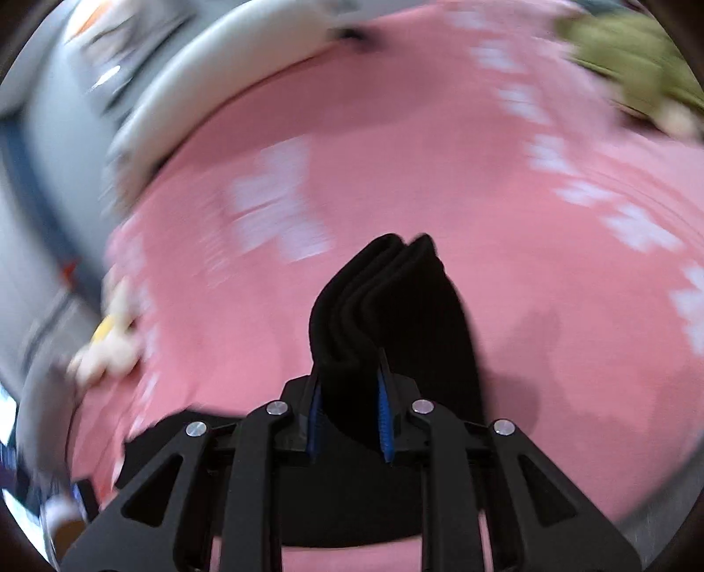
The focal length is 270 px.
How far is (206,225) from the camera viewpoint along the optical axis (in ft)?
1.856

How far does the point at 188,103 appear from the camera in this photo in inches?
18.44

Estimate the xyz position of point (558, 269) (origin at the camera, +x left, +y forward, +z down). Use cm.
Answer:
(-22.2, 23.0, -1.9)

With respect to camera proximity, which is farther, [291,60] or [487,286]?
[291,60]

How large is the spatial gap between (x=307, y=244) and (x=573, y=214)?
1.503 feet

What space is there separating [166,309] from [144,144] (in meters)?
0.479

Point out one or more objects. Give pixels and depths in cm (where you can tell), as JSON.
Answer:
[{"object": "black pants", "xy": [382, 299]}, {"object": "green plush", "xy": [633, 48]}, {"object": "white bolster", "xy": [211, 75], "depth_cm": 41.9}, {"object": "small plush", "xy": [110, 347]}]

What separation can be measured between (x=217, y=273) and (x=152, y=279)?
0.276 metres

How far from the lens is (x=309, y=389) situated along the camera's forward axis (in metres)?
0.090

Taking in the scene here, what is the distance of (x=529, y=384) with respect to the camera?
6.73 inches

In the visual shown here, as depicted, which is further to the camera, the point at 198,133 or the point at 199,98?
the point at 198,133

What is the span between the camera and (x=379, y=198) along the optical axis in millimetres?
456

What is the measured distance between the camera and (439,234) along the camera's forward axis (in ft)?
1.310

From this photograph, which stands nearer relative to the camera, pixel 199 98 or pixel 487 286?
pixel 487 286

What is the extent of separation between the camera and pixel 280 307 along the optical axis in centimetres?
50.1

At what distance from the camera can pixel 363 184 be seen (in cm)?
46.6

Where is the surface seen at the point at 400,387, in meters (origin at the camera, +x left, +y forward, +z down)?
(-0.017, 0.091, 0.036)

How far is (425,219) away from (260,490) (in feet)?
1.400
